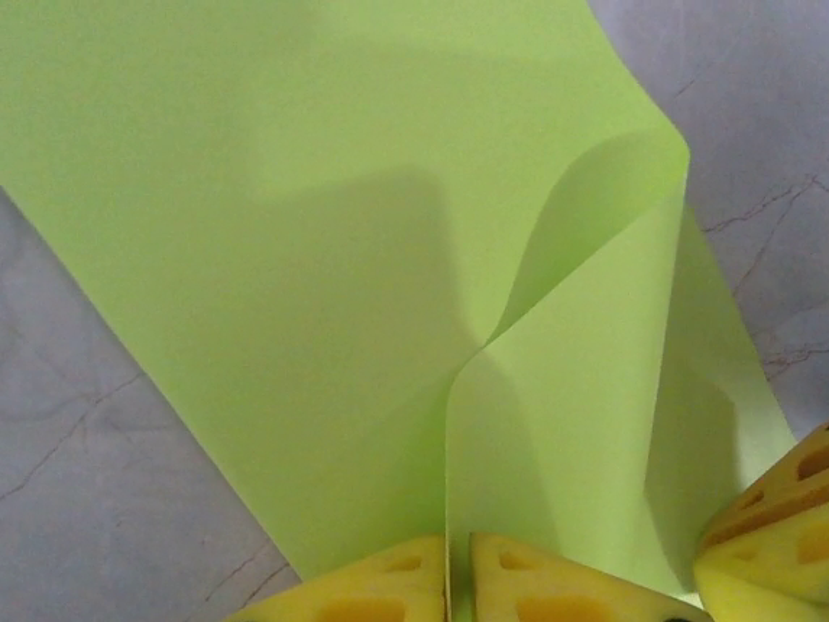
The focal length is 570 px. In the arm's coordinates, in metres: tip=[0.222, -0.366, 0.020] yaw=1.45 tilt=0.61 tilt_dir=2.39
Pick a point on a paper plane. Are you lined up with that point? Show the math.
Paper plane: pixel (333, 246)
Going straight down, the gripper lands at: (455, 560)
Gap right in the picture ≈ -0.020 m
Gap up in the picture ≈ 0.051 m
Picture right, in the arm's axes = (cos(yaw), sin(yaw)) = (cos(1.45), sin(1.45)) = (0.121, 0.993)
Picture up, in the arm's axes = (-sin(yaw), cos(yaw)) = (-0.993, 0.121)
Move = gap right · picture right + gap up · picture up = -0.020 · (0.121, 0.993) + 0.051 · (-0.993, 0.121) = (-0.053, -0.014) m
New position = tip + move = (0.222, -0.366) + (-0.053, -0.014) = (0.169, -0.380) m
Length of the move = √((-0.053)² + (-0.014)²) = 0.055 m
Lined up (within 0.02 m)? 0.055 ≥ 0.02, so no
